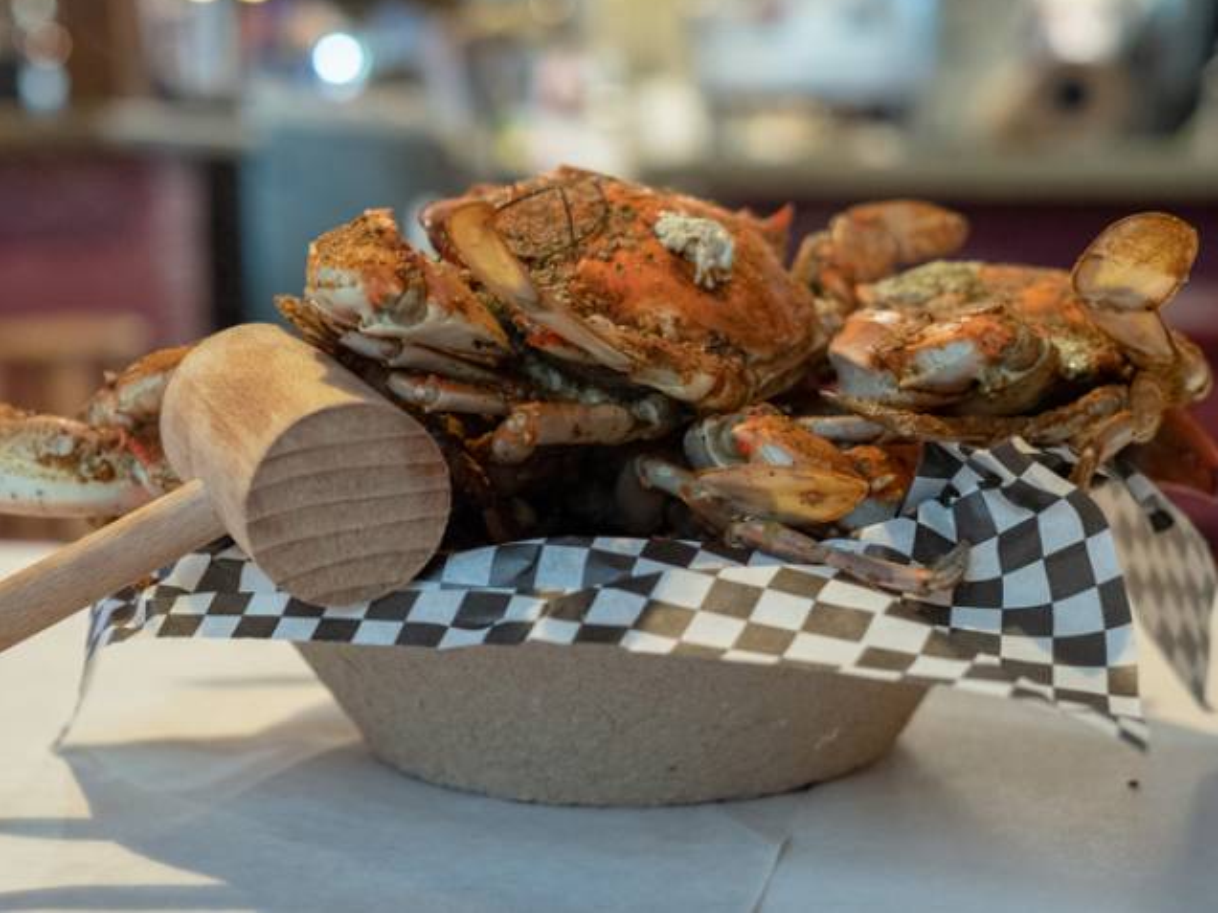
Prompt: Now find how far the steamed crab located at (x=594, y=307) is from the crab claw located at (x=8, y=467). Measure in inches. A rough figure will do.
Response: 7 in

